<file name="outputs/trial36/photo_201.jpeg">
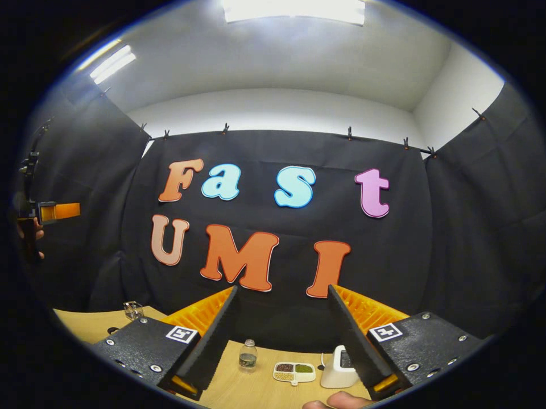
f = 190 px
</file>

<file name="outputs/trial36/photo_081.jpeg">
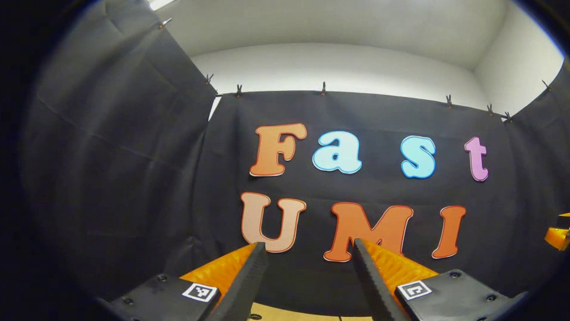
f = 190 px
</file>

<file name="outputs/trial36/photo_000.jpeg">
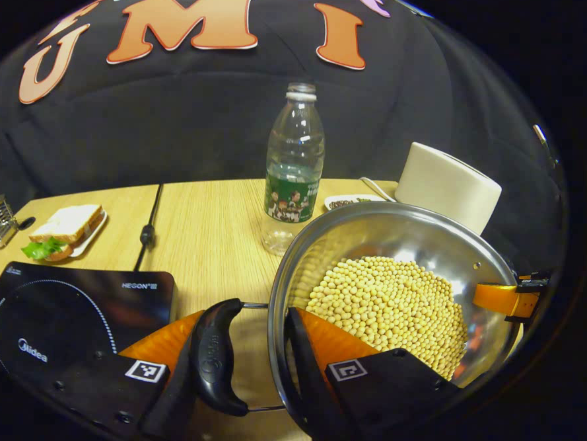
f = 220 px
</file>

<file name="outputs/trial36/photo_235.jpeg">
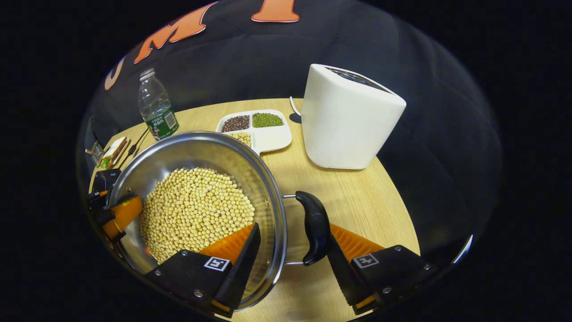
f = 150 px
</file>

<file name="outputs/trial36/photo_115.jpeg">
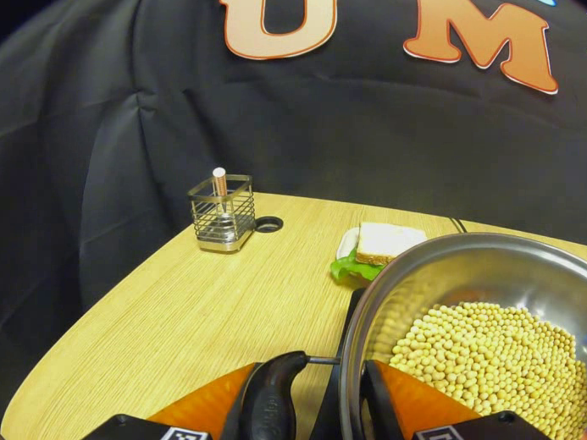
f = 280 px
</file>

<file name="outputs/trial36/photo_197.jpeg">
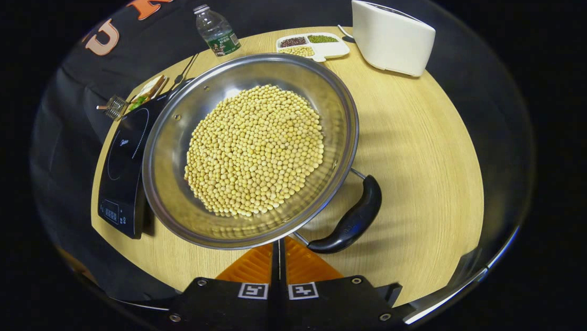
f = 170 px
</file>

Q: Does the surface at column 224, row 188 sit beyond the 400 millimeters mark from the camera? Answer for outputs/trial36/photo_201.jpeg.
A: Yes
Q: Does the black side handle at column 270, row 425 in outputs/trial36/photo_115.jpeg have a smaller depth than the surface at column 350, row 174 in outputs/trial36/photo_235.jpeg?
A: Yes
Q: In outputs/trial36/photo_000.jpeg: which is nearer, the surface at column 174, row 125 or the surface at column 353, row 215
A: The surface at column 353, row 215
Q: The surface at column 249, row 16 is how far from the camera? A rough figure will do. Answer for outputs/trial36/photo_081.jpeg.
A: About 1646 millimeters
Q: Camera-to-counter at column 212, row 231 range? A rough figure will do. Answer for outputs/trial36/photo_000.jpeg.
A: About 297 millimeters
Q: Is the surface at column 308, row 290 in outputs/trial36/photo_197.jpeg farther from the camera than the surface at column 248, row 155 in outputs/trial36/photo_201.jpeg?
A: No
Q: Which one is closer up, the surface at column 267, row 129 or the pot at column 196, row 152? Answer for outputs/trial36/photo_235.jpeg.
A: The pot at column 196, row 152
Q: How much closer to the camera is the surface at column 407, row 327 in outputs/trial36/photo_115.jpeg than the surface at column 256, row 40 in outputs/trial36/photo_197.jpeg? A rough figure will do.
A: 205 millimeters
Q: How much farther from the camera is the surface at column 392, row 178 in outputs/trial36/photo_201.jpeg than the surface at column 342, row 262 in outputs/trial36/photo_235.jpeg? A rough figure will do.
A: 615 millimeters
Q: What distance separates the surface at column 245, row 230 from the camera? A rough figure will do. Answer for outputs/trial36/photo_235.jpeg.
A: About 124 millimeters
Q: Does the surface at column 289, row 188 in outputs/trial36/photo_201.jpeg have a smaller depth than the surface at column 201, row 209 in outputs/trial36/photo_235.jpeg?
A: No
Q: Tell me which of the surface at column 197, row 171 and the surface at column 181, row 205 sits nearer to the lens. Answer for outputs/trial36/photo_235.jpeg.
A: The surface at column 181, row 205
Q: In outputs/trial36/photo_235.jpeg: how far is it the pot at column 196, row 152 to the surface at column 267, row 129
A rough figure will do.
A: About 160 millimeters
